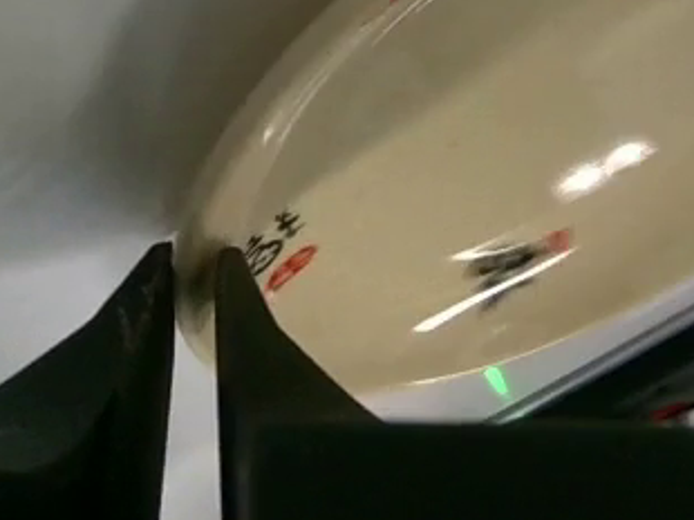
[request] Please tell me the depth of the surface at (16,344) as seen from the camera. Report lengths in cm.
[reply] 16 cm
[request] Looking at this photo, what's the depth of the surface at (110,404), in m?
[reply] 0.08 m
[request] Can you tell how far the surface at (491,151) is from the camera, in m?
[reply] 0.16 m
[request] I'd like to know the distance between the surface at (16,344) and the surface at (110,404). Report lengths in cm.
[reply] 9 cm
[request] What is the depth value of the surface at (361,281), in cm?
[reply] 18 cm
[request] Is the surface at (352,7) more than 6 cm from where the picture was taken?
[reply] yes
